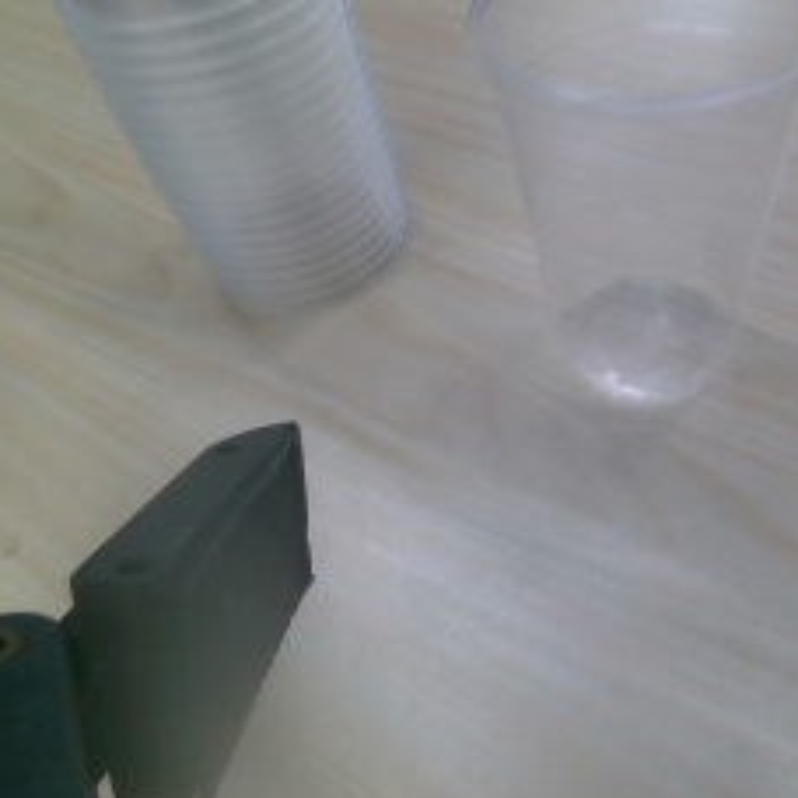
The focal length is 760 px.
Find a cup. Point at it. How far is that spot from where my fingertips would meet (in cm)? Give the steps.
Where the fingertips would meet: at (573, 463), depth ~ 11.2 cm
Cup: at (232, 78), depth ~ 18.0 cm
Forward = object depth - fingertip depth = 18.0 - 11.2 = 6.8 cm
Right of the fingertips ~ -7.6 cm
Down from the fingertips ~ -8.8 cm
Total distance = sqrt(forward**2 + right**2 + down**2) = sqrt(6.8**2 + (-7.6)**2 + (-8.8)**2) = 13.5 cm
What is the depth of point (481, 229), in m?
0.253
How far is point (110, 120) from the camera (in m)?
0.327
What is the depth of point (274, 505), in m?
0.088
